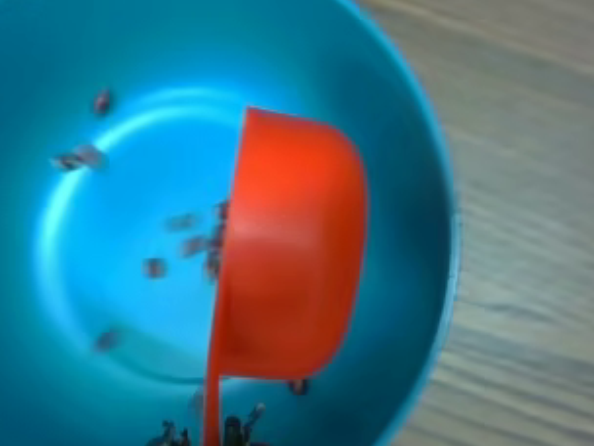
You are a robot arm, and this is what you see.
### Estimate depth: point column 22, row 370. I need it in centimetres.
20.4 centimetres

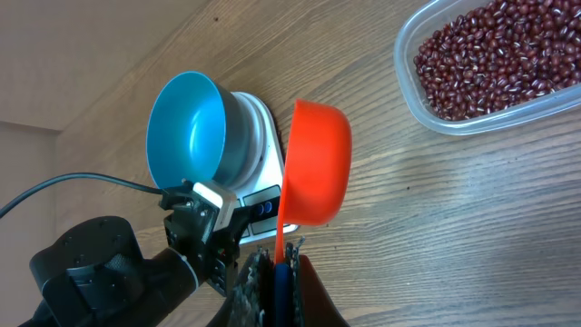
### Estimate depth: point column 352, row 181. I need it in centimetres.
35.0 centimetres

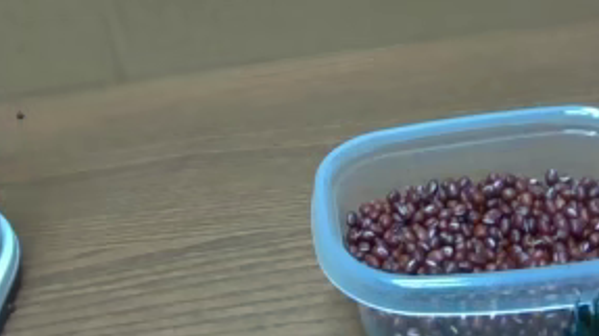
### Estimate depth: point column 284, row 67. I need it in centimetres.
60.8 centimetres

